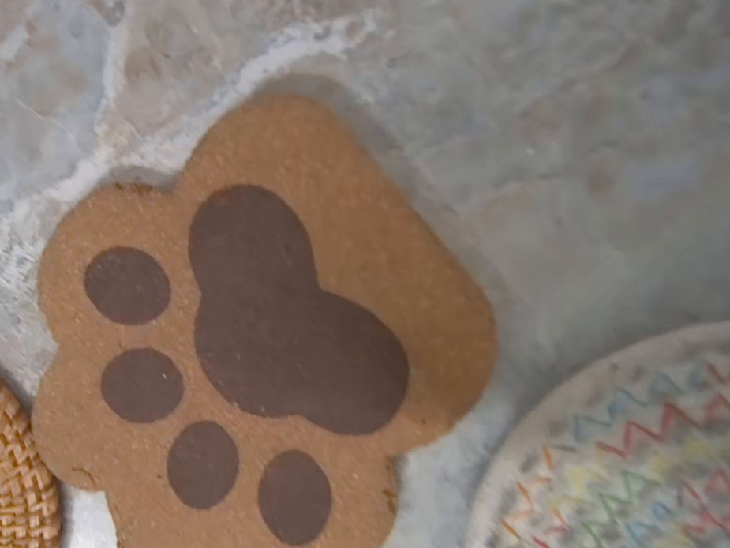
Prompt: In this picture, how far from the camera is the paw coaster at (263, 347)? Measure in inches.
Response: That's 5.5 in.

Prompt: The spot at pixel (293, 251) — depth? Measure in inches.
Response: 5.5 in, roughly.

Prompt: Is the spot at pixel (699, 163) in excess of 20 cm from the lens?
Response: no

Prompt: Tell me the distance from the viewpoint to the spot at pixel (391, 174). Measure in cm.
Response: The camera is 14.2 cm from the spot at pixel (391, 174).

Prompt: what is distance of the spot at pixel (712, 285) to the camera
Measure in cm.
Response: Around 14.1 cm.

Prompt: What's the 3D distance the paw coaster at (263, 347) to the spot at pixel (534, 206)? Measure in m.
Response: I'd say 0.072 m.

